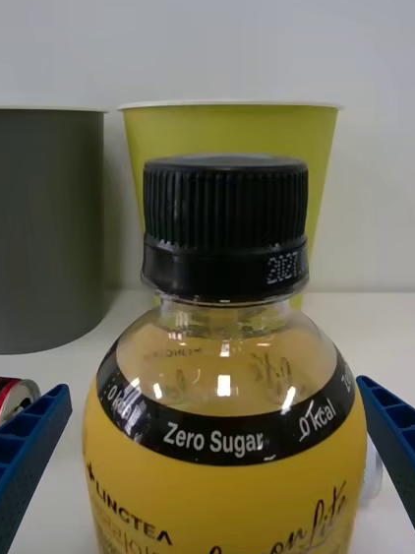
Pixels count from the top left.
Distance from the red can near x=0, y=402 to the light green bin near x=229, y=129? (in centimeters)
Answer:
24.2 centimeters
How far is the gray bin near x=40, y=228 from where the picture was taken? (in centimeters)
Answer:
Approximately 35.0 centimeters.
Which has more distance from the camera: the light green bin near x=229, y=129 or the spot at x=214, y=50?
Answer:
That would be the spot at x=214, y=50.
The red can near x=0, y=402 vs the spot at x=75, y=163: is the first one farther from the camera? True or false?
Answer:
False.
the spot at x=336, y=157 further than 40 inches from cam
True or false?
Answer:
False.
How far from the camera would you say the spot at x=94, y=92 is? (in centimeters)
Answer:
I'd estimate 42.9 centimeters.
